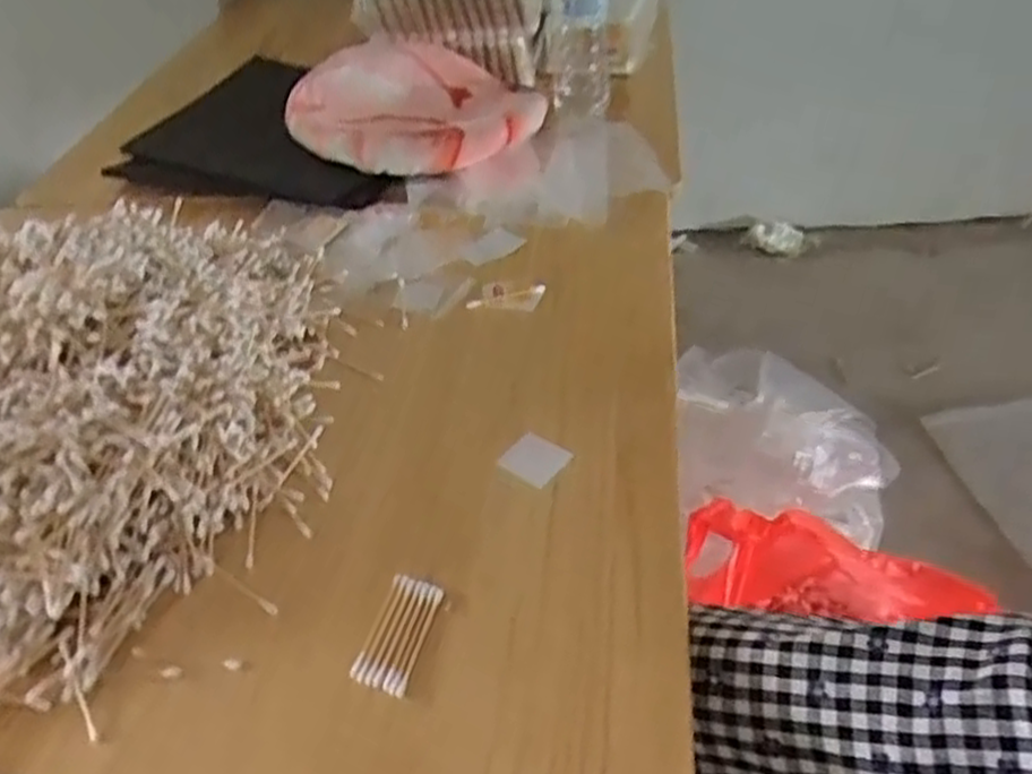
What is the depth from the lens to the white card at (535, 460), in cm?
61.8
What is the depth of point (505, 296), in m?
0.80
